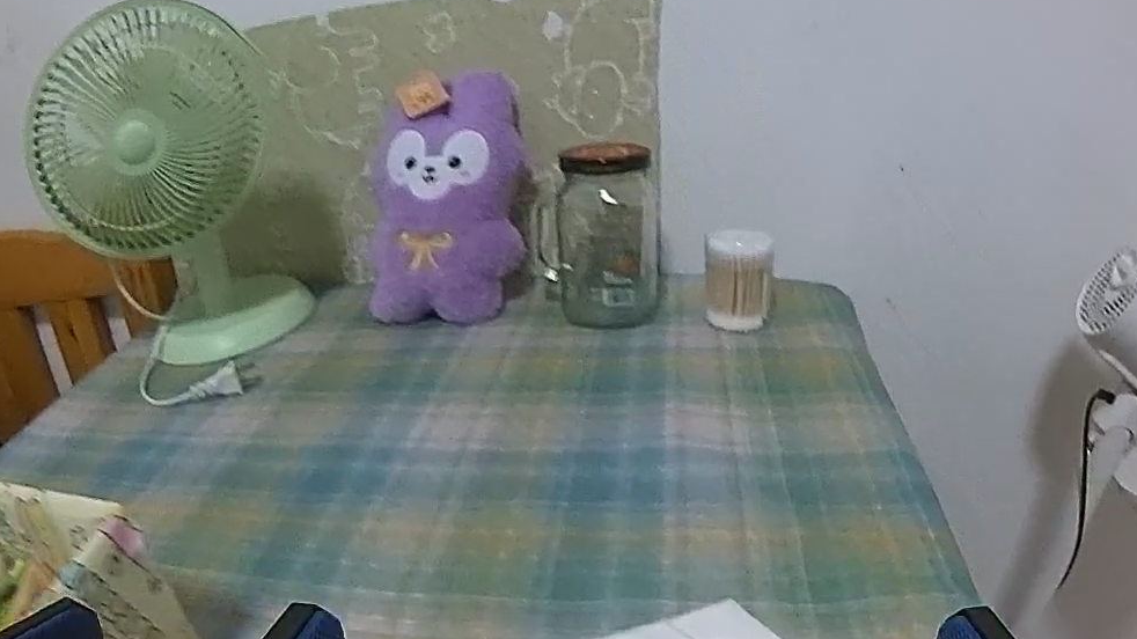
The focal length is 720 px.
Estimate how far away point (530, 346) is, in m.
0.548
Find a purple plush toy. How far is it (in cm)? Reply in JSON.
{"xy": [445, 213], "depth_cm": 55.4}
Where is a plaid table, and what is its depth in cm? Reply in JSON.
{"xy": [529, 445], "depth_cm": 43.3}
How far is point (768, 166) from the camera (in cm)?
61.9
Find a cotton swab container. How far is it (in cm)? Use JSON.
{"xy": [740, 278], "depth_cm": 54.8}
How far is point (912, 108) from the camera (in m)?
0.580
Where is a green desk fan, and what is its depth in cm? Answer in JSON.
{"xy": [163, 190], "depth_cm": 44.3}
